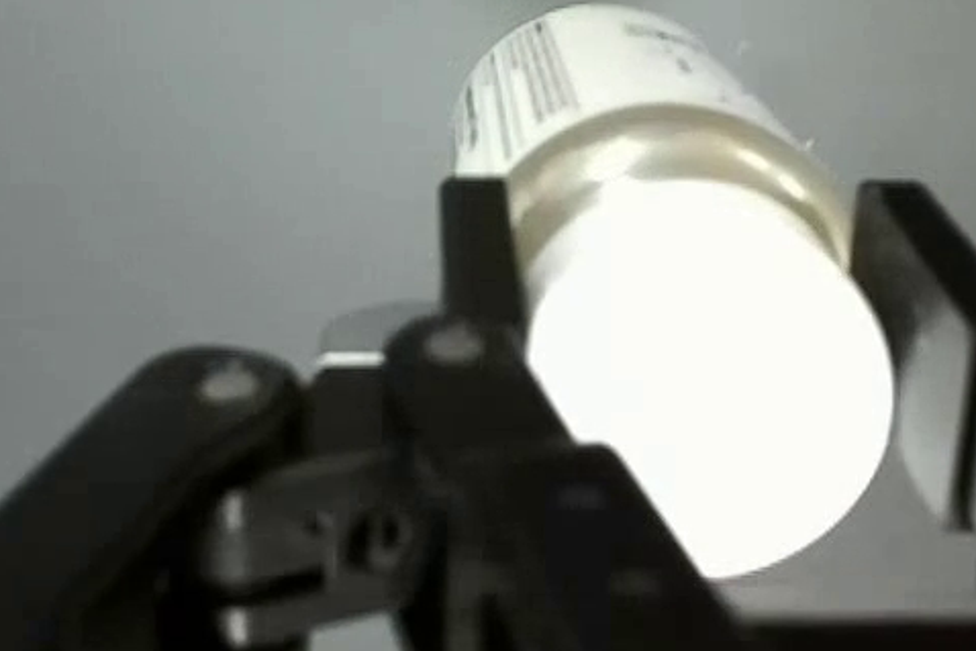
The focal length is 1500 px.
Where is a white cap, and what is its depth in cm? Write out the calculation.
Pixel: (709, 343)
Opposite edges: (583, 213), (852, 503)
Size in the image = √((852 − 583)² + (503 − 213)²) = 396 px
Actual size ≈ 4.1 cm
Depth = focal length × actual size ÷ size in the image = 1500 × 4.1 ÷ 396 = 15.5 cm
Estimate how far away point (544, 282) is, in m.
0.153
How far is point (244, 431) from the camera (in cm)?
11.2
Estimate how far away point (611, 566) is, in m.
0.091
